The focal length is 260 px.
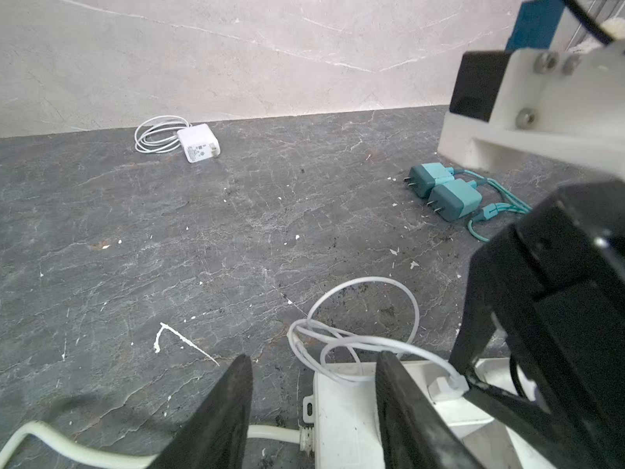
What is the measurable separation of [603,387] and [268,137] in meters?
0.46

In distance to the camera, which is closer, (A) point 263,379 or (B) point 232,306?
(A) point 263,379

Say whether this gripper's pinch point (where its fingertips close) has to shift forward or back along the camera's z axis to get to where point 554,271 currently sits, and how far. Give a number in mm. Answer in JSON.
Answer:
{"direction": "back", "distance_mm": 33}

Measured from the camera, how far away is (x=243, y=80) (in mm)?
475

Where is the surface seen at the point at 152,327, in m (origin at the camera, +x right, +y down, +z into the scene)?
(-0.144, 0.078, 0.242)

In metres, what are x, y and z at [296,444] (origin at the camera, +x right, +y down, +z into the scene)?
(-0.011, 0.137, 0.190)

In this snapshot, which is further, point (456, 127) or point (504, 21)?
point (504, 21)

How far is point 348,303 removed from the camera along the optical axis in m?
0.26

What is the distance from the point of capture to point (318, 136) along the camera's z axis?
452mm

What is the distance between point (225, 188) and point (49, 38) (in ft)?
1.17

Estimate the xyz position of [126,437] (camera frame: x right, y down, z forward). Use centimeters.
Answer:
(-13.1, 13.3, 19.3)

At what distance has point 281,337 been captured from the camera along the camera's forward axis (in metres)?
0.24

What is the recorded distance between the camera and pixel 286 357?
225mm

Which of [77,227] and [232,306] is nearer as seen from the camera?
[232,306]

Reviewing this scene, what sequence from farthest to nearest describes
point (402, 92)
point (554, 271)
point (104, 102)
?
point (402, 92)
point (104, 102)
point (554, 271)

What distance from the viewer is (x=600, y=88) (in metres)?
0.08

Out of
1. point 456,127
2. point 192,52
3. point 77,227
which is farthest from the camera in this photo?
point 192,52

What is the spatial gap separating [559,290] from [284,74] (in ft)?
1.72

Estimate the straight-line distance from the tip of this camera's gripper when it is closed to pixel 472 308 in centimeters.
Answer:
6.5

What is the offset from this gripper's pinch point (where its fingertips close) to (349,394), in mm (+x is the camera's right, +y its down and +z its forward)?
(25, 54, 85)

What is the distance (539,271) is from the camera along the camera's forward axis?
6.9 centimetres

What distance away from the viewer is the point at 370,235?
311 mm

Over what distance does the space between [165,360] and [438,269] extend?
27.3cm

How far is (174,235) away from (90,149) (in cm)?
26.4

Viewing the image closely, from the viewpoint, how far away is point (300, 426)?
0.645 ft

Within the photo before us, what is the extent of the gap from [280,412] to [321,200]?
0.23 metres

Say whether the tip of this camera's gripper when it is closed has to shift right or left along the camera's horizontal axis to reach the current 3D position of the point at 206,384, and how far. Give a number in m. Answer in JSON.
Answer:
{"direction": "left", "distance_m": 0.084}
